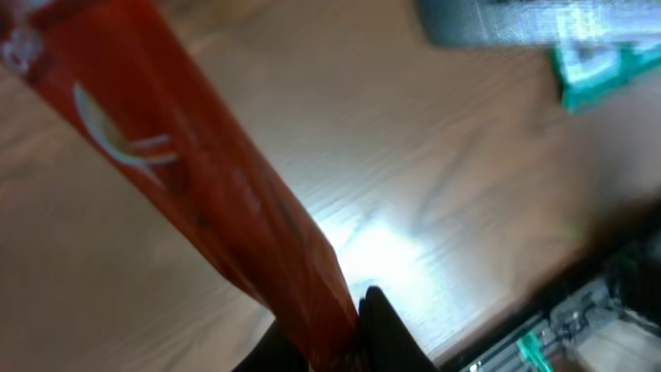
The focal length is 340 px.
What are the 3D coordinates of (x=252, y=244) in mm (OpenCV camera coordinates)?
(-16, 11, 65)

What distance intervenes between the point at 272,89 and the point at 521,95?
0.222 metres

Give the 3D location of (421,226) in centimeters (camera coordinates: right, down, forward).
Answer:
(8.3, 3.8, 31.6)

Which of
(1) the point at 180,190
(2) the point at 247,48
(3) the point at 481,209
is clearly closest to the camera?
(1) the point at 180,190

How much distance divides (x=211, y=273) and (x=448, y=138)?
0.238 metres

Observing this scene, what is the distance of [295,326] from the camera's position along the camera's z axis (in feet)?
0.223

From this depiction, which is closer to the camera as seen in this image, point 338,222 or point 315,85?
point 315,85

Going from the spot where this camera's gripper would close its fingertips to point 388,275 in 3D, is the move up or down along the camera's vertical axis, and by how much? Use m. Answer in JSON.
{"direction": "down", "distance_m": 0.052}

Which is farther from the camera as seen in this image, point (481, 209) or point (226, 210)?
point (481, 209)

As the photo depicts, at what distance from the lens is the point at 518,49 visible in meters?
0.291

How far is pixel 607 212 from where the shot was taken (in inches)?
14.20

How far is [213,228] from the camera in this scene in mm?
62

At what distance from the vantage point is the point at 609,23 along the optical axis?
71mm

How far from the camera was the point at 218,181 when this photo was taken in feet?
0.200

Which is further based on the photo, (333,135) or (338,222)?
(338,222)

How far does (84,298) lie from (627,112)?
0.526 metres

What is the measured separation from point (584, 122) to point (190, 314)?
41.0 cm

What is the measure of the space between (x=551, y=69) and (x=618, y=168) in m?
0.141

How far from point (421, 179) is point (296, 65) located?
146mm

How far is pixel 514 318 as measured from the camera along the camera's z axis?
0.367 metres

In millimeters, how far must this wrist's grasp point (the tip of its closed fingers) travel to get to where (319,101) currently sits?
200

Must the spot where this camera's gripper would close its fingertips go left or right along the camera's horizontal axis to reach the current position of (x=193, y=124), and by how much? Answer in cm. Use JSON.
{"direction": "left", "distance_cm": 2.3}

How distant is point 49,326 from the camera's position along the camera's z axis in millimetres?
268

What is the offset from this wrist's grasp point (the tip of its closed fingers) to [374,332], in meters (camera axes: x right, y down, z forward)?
(0.009, -0.005, -0.029)

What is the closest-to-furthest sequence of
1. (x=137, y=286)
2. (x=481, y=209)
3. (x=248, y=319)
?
(x=137, y=286)
(x=248, y=319)
(x=481, y=209)

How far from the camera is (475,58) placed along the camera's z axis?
0.934ft

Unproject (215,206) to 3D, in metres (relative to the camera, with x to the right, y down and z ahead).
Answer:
(-0.022, 0.004, 0.062)
